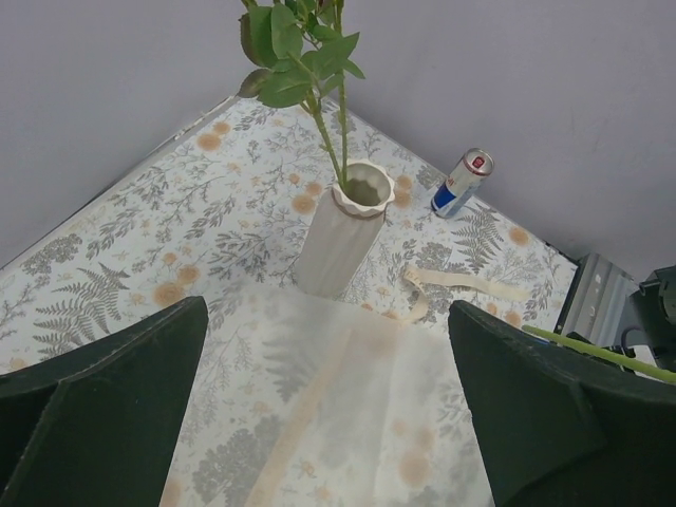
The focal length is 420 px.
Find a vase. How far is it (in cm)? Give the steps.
Pixel: (345, 227)
Edge pixels: (315, 215), (372, 244)
Apparent size = √((372 − 315)² + (244 − 215)²) = 64 px
Actual size ≈ 7.5 cm
Distance = focal length × actual size ÷ apparent size = 420 × 7.5 ÷ 64 = 49.2 cm
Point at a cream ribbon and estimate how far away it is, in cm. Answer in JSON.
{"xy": [414, 275], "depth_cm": 68.7}
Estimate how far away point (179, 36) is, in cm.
60.0
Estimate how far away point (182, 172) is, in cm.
68.4
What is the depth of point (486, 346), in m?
0.114
